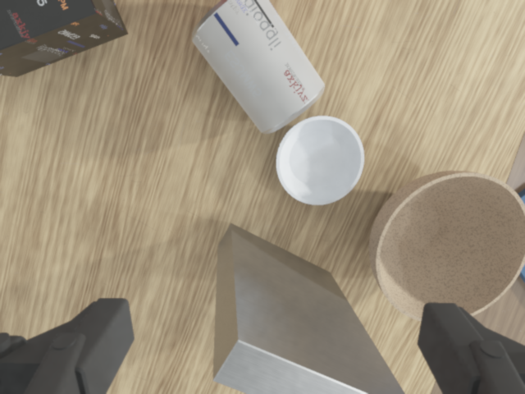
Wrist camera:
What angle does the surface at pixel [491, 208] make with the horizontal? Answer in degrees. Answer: 62
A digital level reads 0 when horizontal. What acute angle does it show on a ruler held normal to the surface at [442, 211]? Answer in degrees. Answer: 54
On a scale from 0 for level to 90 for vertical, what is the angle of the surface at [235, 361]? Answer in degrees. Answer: 0
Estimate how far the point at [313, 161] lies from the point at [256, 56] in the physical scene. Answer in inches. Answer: 5.5
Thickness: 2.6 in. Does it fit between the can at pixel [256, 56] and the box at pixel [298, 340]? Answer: yes
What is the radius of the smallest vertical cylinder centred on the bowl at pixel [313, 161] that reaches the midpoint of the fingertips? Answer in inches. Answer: 3.4
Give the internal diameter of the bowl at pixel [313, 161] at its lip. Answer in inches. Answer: 3.4
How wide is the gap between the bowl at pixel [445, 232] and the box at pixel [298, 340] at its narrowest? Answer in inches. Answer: 1.4
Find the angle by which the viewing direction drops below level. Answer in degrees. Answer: 73
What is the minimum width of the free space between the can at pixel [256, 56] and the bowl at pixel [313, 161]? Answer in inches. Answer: 0.5
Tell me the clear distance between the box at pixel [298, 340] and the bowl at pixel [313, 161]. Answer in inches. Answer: 2.5
